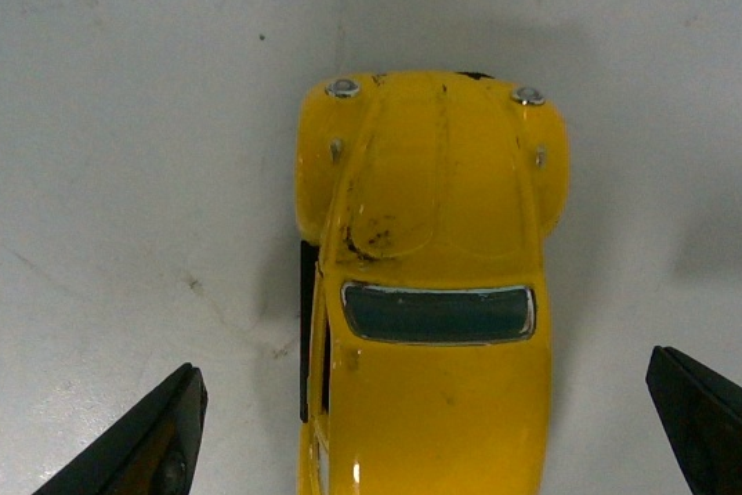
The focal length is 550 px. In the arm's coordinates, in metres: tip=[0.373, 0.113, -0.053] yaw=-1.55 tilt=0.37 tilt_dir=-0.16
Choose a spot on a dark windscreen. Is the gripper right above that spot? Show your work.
Dark windscreen: at (435, 314)
Spot straight below the gripper: (401, 367)
Offset right in the image ≈ 0.002 m
Offset up in the image ≈ 0.015 m
Image right, in the arm's axes = (cos(yaw), sin(yaw)) = (cos(-1.55), sin(-1.55)) = (0.021, -1.000)
Image up, in the arm's axes = (-sin(yaw), cos(yaw)) = (1.000, 0.021)
Move = offset right × image right + offset up × image up = 0.002 × (0.021, -1.000) + 0.015 × (1.000, 0.021) = (0.015, -0.002) m
New position = tip + move = (0.373, 0.113) + (0.015, -0.002) = (0.388, 0.111) m
Distance to move = √(0.015² + (-0.002)²) = 0.015 m
Lined up (within 0.02 m)? 0.015 < 0.02, so yes
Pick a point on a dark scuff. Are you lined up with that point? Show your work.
Dark scuff: at (366, 239)
Spot straight below the gripper: (401, 367)
Offset right in the image ≈ -0.008 m
Offset up in the image ≈ 0.025 m
Image right, in the arm's axes = (cos(yaw), sin(yaw)) = (cos(-1.55), sin(-1.55)) = (0.021, -1.000)
Image up, in the arm's axes = (-sin(yaw), cos(yaw)) = (1.000, 0.021)
Move = offset right × image right + offset up × image up = -0.008 × (0.021, -1.000) + 0.025 × (1.000, 0.021) = (0.025, 0.009) m
New position = tip + move = (0.373, 0.113) + (0.025, 0.009) = (0.398, 0.122) m
Distance to move = √(0.025² + 0.009²) = 0.027 m
Lined up (within 0.02 m)? 0.027 ≥ 0.02, so no
